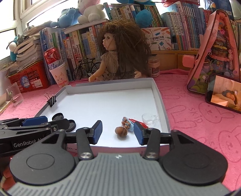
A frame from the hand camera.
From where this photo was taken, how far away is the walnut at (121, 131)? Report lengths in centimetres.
19.4
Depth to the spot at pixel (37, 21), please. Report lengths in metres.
0.538
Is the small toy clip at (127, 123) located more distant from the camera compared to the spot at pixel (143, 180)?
yep
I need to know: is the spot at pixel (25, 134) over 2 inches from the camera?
yep
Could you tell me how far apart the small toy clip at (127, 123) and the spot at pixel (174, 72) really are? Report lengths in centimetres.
33.3
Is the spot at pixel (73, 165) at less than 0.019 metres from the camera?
nope
